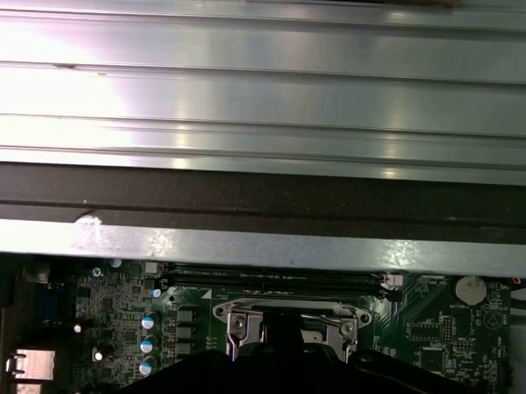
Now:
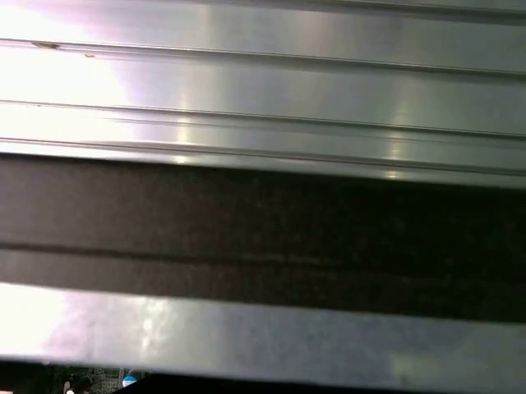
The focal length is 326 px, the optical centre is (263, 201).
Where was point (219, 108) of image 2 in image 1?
[214, 117]
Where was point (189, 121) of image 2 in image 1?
[187, 128]
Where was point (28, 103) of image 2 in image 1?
[51, 117]
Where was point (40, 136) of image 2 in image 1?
[62, 144]
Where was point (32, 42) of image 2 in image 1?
[52, 64]
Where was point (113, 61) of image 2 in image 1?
[122, 78]
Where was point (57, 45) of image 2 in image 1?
[73, 66]
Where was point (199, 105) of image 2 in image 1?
[196, 114]
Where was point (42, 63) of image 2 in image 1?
[62, 82]
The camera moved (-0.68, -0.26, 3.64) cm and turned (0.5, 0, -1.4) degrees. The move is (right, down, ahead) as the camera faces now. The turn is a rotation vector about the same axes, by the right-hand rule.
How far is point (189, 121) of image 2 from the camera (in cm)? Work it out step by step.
Same point in image 1: (187, 128)
Lens distortion: small
Corrected for the turn = (187, 128) rotated by (-0.5, 0, 1.4) degrees = (189, 129)
Parallax in y = 129 - 121 = 8 px, too small to triangulate
Depth by eye ~ 21.3 cm
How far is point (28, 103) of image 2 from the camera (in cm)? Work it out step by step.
Same point in image 1: (51, 117)
Lens distortion: small
Corrected for the turn = (51, 117) rotated by (-0.5, 0, 1.4) degrees = (54, 115)
Parallax in x = 54 - 28 = 26 px
Pixels from centre = 54 - 263 = -209 px
Depth = (focal length * move right - pixels from centre * move ahead) / parallax = (326 * (-0.68) - (-209) * 3.64) / 26 = (-221.68 - (-760.76)) / 26 = 539.08 / 26 = 20.7 cm
